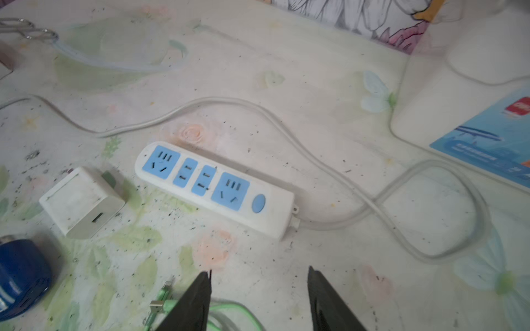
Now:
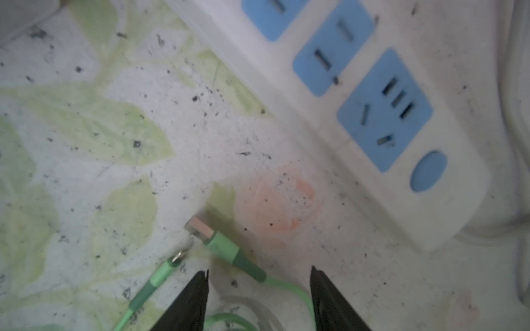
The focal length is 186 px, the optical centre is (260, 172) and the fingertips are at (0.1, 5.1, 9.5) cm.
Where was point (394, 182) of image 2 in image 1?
[245, 213]
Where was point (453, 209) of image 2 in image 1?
[278, 213]
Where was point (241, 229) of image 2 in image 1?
[198, 266]
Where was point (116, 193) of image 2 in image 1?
[140, 265]
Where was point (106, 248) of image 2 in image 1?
[135, 295]
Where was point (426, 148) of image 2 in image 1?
[253, 195]
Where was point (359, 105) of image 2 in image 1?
[218, 192]
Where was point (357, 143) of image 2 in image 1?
[222, 204]
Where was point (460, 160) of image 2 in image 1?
[270, 193]
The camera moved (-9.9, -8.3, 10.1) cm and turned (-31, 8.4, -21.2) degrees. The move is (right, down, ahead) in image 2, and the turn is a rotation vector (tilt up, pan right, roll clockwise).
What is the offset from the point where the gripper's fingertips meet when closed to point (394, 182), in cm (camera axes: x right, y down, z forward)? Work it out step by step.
Match in image 1: (245, 213)
Lens distortion: small
With the camera's turn undone = (245, 213) rotated by (31, -8.4, 21.2) degrees = (221, 97)
Shift in x = 221 - 394 = -173 px
Pixels from centre = 221 - 260 = -39 px
Depth = (focal length × move right - pixels from centre × move ahead) / shift = (186 × (-9.9) - (-39) × 10.1) / (-173) = (-1841.4 - (-393.9)) / (-173) = -1447.5 / (-173) = 8.4 cm
Right of the camera = (x - centre x) × depth / focal length = (394 - 260) × 8.4 / 186 = 6.1 cm
Down from the camera = (y - centre y) × depth / focal length = (182 - 172) × 8.4 / 186 = 0.5 cm
From the fingertips = (right, down, depth) - fingertips = (6.1, 0.5, 8.4) - (0.1, 5.1, 9.5) = (6.0, -4.6, -1.1) cm
Would closing now pinch that exact spot? no
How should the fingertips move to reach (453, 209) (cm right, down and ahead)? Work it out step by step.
Match in image 1: (278, 213)
Lens distortion: small
With the camera's turn undone = (278, 213) rotated by (31, -8.4, 21.2) degrees = (254, 110)
Shift in x = 254 - 453 = -199 px
Pixels from centre = 254 - 260 = -6 px
Depth = (focal length × move right - pixels from centre × move ahead) / shift = (186 × (-9.9) - (-6) × 10.1) / (-199) = (-1841.4 - (-60.6)) / (-199) = -1780.8 / (-199) = 8.9 cm
Right of the camera ≈ 9.3 cm
Down from the camera ≈ 1.6 cm
From the fingertips = (right, down, depth) - fingertips = (9.3, 1.6, 8.9) - (0.1, 5.1, 9.5) = (9.2, -3.5, -0.6) cm
Would closing now pinch that exact spot? no
